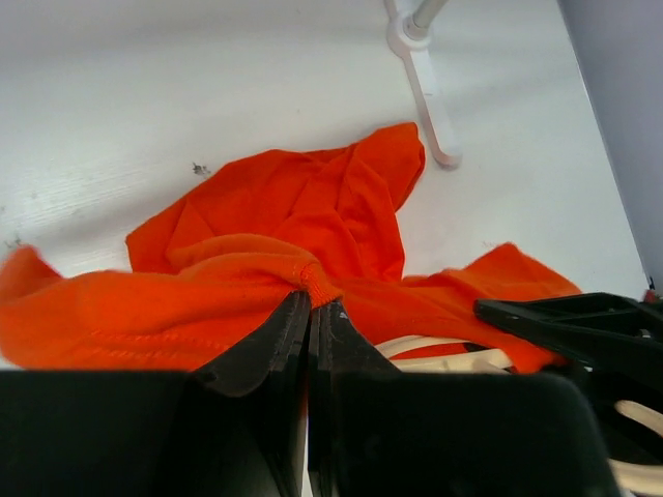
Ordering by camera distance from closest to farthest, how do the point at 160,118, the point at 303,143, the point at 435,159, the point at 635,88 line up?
the point at 160,118 < the point at 303,143 < the point at 435,159 < the point at 635,88

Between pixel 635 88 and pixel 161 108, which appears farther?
pixel 635 88

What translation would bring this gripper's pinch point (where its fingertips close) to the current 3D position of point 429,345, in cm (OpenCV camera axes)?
(6.1, 3.3, 7.2)

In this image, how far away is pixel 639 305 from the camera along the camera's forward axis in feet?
0.713

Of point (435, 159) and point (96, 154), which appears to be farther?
point (435, 159)

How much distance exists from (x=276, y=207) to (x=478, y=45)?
400 mm

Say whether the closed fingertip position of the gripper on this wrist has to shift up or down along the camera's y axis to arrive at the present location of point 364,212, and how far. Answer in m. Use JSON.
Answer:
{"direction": "up", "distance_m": 0.067}

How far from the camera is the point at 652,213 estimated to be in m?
0.658

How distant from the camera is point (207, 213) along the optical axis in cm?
44.1

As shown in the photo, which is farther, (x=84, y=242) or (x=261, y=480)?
(x=84, y=242)

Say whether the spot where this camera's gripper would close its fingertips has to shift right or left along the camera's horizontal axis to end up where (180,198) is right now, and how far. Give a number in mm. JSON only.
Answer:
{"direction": "left", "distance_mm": 157}

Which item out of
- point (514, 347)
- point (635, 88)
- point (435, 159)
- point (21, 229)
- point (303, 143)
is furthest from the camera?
point (635, 88)

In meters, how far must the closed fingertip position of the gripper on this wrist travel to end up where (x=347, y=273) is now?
0.316

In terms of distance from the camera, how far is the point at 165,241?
1.405ft

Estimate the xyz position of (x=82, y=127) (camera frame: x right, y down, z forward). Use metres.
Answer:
(-0.262, -0.136, 0.429)

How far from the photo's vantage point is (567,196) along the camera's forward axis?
62.0 centimetres

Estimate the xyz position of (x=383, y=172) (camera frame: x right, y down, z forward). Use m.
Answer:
(0.070, -0.102, 0.501)

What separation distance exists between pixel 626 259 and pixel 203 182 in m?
0.658

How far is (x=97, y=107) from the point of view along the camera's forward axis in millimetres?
435

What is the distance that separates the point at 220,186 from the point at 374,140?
19.8 centimetres

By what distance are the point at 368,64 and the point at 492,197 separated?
253 millimetres

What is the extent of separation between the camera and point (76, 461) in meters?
0.029

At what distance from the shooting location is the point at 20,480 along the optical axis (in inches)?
1.12

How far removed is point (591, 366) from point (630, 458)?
4.0 centimetres

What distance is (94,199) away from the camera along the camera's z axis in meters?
0.428

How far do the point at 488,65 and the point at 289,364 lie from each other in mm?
644

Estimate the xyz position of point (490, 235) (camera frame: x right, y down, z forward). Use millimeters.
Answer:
(231, -27, 572)
